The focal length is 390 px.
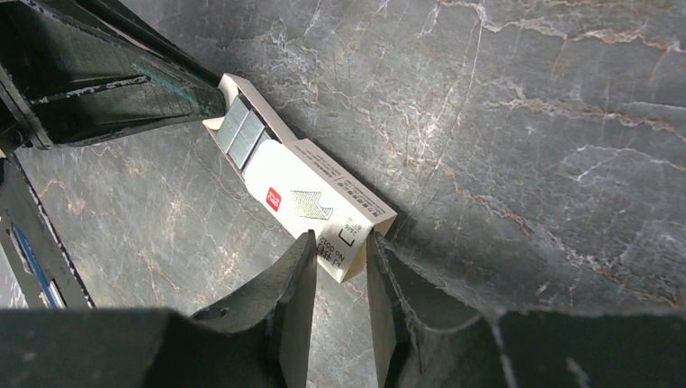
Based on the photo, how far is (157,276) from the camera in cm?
26.2

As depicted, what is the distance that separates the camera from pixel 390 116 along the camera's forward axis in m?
0.150

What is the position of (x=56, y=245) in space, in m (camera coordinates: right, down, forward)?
(-0.272, 0.049, 0.366)

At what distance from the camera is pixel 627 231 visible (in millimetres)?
109

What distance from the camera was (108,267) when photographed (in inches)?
11.98

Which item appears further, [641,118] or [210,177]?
[210,177]

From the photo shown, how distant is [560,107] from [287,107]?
112 mm

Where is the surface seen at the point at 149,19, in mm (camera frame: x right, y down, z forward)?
(-121, -109, 243)

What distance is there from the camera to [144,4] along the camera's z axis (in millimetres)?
245

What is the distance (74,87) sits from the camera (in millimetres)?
174

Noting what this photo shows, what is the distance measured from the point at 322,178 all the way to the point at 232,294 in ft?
0.233

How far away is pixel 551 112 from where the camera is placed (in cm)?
11.8

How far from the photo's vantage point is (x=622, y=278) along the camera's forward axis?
11.1 cm

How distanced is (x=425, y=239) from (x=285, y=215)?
0.059 meters

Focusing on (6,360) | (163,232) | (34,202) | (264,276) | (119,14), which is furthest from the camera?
(34,202)

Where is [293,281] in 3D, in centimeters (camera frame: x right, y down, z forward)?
(-1.2, 2.1, 9.4)

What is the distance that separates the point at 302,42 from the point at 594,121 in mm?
119

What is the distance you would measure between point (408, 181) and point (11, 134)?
0.565ft

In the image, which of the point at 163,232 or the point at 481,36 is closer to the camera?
the point at 481,36

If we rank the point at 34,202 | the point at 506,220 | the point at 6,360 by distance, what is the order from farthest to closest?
the point at 34,202 → the point at 506,220 → the point at 6,360

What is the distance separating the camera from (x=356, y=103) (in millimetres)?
159

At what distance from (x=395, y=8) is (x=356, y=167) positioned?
62mm

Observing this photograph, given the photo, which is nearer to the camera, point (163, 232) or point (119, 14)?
point (119, 14)
